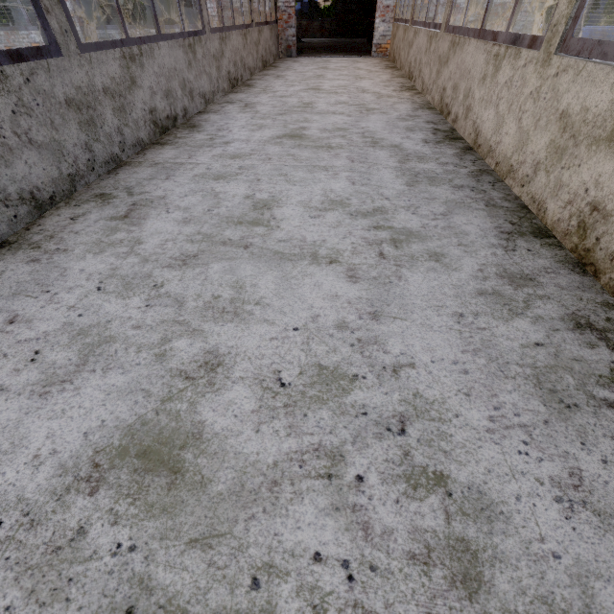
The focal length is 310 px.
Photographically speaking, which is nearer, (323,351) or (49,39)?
(323,351)

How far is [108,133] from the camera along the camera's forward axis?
9.05ft

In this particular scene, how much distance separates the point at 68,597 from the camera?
0.74m

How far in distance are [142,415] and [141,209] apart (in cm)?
170

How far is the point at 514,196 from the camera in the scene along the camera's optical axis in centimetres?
232

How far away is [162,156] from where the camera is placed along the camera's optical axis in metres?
3.04

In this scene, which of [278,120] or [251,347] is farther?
[278,120]

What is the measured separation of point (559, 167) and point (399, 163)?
1.27m

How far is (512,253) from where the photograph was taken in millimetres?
1768

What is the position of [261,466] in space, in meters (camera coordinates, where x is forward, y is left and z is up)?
(0.95, 0.14, -0.49)

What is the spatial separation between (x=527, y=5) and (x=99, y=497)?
1362cm

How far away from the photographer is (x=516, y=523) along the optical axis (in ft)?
2.75

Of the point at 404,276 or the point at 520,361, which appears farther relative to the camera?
the point at 404,276

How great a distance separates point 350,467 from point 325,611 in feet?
1.07

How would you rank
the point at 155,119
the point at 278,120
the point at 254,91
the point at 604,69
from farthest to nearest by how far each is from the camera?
1. the point at 254,91
2. the point at 278,120
3. the point at 155,119
4. the point at 604,69

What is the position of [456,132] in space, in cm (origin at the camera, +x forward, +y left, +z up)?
(354, -172, 201)

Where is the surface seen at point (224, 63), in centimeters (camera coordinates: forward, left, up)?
(531, 143, 421)

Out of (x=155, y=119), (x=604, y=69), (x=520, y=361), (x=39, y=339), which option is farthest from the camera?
(x=155, y=119)

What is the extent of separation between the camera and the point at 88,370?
121cm

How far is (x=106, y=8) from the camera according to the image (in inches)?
672

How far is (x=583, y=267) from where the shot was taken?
1669 mm

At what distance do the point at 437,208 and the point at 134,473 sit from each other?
226cm

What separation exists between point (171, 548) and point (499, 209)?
2.55 m
